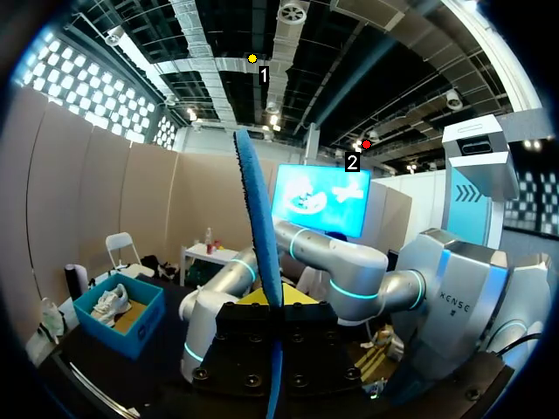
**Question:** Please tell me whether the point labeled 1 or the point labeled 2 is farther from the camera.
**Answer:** The point labeled 2.

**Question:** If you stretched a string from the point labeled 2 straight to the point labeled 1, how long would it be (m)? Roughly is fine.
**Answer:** Approximately 5.4 m.

